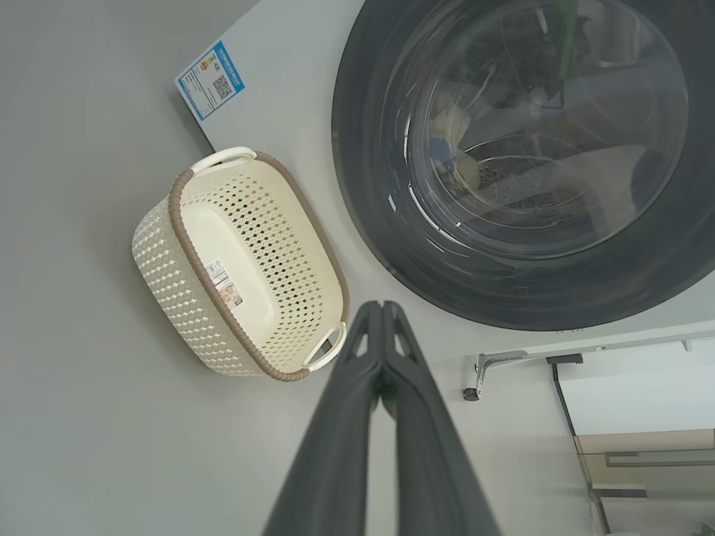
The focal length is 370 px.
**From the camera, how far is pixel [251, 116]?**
Estimated at 540 mm.

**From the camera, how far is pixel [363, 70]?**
Estimated at 425 mm.

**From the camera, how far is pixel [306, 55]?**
Estimated at 466 mm.

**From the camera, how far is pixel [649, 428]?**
Estimated at 3044 mm.

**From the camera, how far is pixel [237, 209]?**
Estimated at 595 mm.

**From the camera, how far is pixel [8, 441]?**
Estimated at 341 mm.

